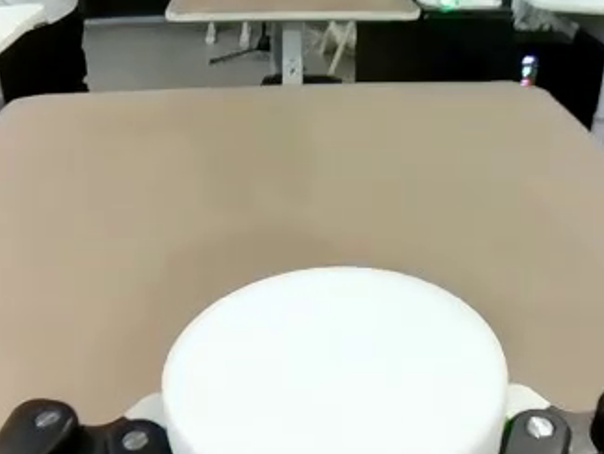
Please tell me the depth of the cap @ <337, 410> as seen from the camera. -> 9.0 cm
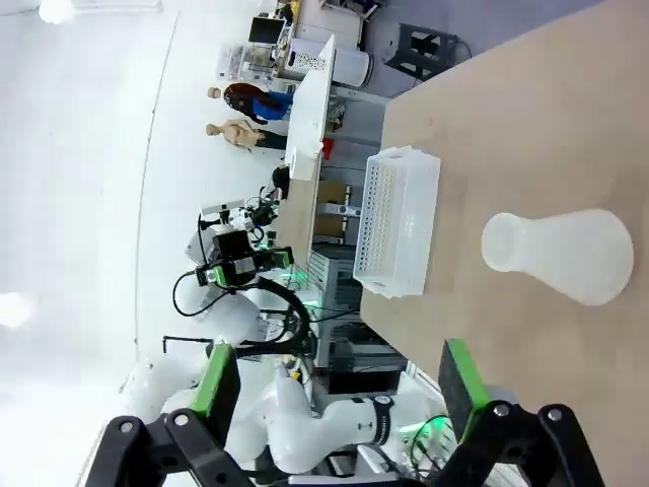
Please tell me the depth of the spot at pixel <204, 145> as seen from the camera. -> 471.6 cm
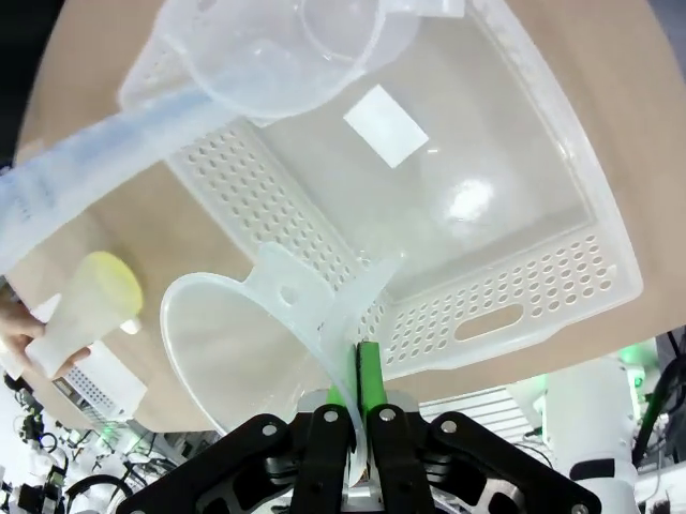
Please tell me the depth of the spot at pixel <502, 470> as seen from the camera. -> 7.7 cm
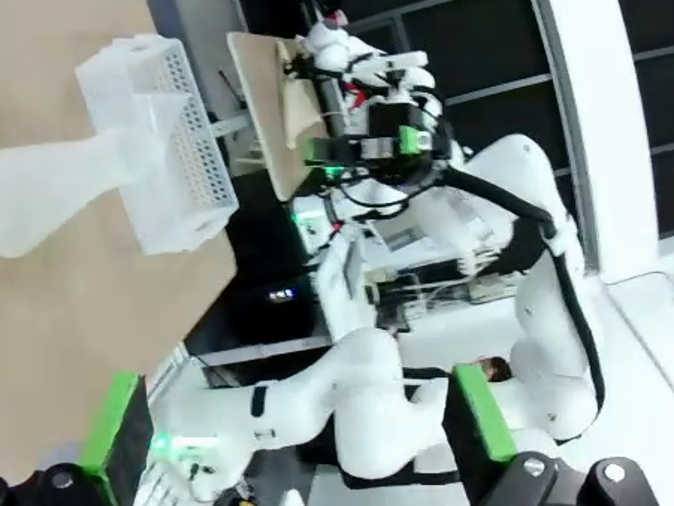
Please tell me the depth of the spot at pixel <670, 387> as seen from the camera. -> 302.7 cm
